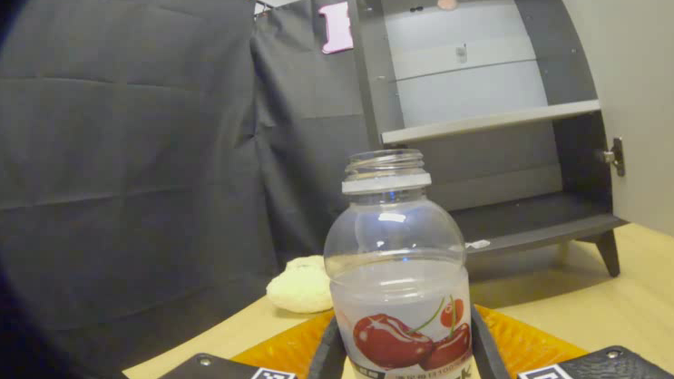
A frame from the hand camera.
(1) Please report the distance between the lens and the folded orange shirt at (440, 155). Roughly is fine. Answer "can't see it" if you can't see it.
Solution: can't see it
